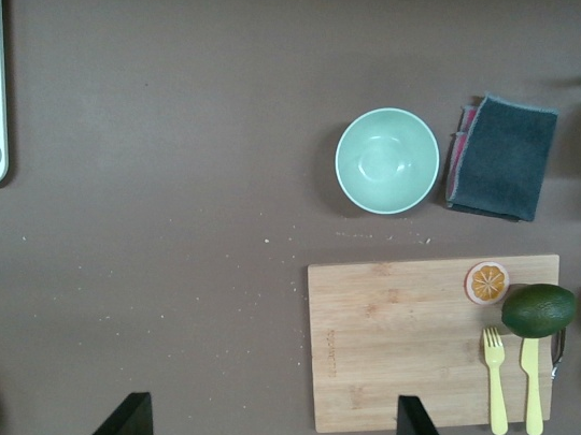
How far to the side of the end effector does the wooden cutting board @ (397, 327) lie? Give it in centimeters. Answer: 13.5 cm right
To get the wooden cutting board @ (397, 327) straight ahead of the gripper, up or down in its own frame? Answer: Down
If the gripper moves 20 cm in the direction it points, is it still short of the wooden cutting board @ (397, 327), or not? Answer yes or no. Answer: Yes
